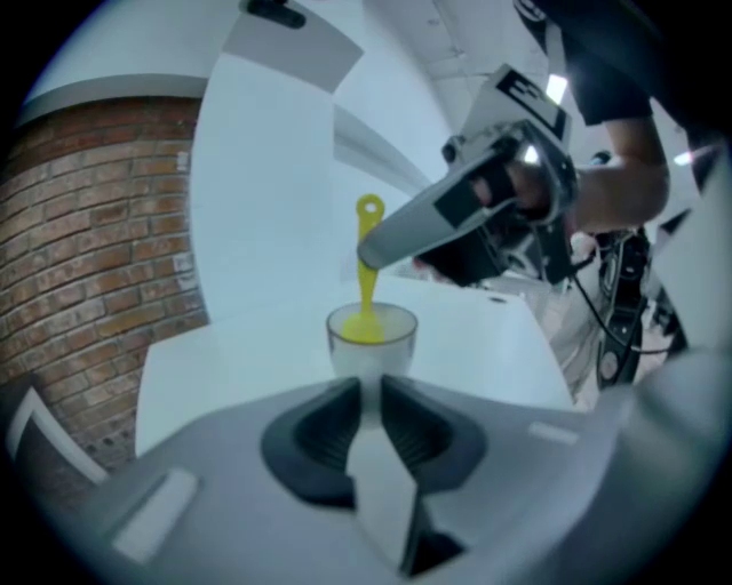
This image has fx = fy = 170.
what is distance between the point at (486, 391) and the point at (483, 326)
(A) 0.170 meters
(B) 0.079 meters
(C) 0.036 meters
(D) 0.017 meters
(A)
How far does the camera sit from the point at (486, 391)?
(A) 0.162 meters
(B) 0.335 meters
(C) 0.694 meters
(D) 0.078 meters
(A)
Is the slim yellow plastic brush @ (368, 285) more in the foreground than the point at (474, 343)?
(A) Yes
(B) No
(A)
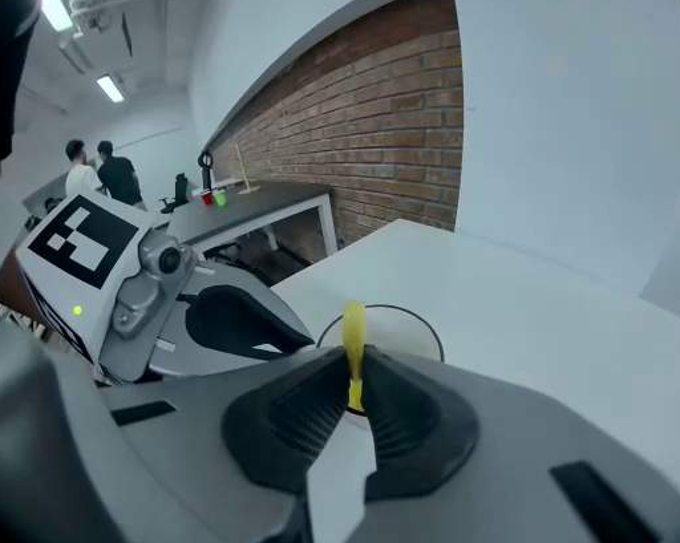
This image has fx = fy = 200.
what is distance between the slim yellow brush @ (352, 351) and the point at (456, 82)
(A) 0.610 meters
(B) 0.359 meters
(A)
How far does the camera sit from the point at (534, 169)?
(A) 0.253 meters
(B) 0.373 meters
(A)
Is the point at (456, 82) more in the foreground than the slim yellow brush @ (352, 351)?
(A) Yes
(B) No
(B)
